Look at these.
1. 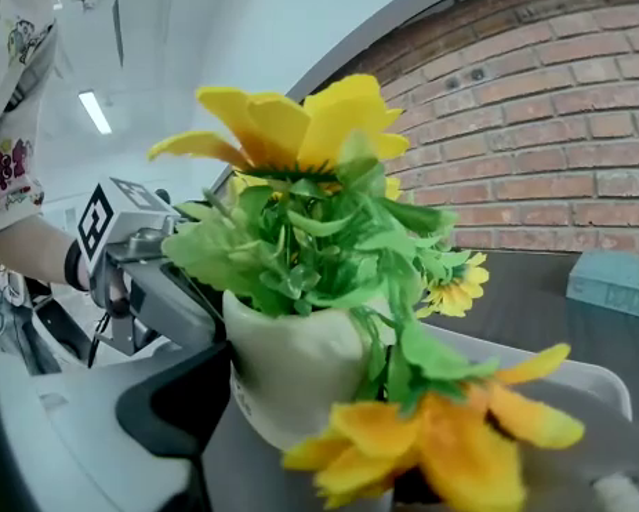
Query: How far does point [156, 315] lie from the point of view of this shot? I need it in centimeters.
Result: 11.1
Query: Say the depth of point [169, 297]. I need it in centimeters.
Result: 11.2
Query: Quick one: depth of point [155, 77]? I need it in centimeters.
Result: 172.0
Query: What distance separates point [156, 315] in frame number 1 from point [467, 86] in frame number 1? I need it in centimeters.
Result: 70.5
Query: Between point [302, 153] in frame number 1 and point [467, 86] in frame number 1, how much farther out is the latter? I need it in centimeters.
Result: 29.8
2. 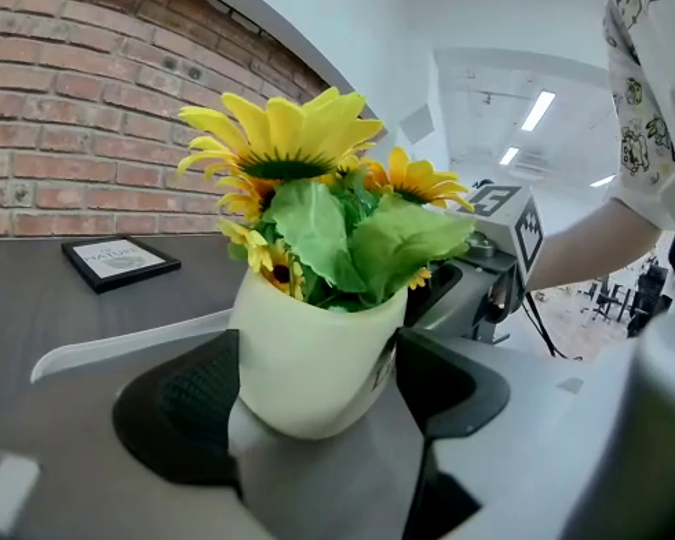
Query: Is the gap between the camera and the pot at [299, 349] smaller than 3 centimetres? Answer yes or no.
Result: No.
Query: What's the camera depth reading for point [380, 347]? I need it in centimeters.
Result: 8.7
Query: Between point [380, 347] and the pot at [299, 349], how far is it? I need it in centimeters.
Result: 3.4
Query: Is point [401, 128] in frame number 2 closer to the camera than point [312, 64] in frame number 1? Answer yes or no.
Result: No.
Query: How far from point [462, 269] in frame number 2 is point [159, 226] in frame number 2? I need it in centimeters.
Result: 61.4
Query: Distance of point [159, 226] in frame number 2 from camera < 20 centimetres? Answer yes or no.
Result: No.
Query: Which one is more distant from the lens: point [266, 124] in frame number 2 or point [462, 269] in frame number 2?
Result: point [462, 269] in frame number 2
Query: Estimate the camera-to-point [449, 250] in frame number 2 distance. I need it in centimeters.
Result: 6.9
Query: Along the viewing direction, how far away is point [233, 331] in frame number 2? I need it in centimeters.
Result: 8.2
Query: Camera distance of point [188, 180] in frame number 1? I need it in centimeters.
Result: 341.7
